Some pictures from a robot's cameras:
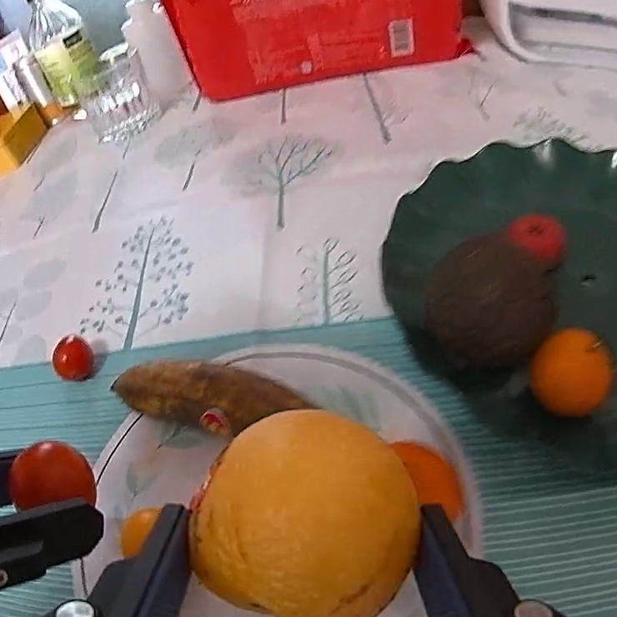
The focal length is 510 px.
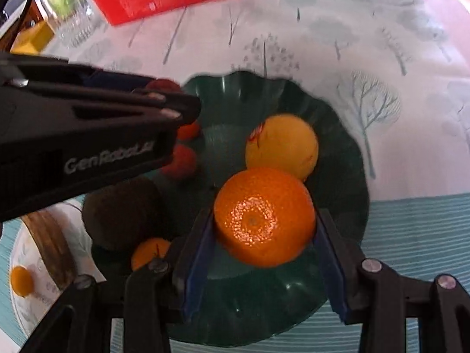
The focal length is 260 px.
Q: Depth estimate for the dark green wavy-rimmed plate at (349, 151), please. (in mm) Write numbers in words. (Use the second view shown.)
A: One hundred ninety-nine millimetres.
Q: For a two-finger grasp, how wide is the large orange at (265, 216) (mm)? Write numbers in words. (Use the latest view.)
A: Forty-two millimetres.
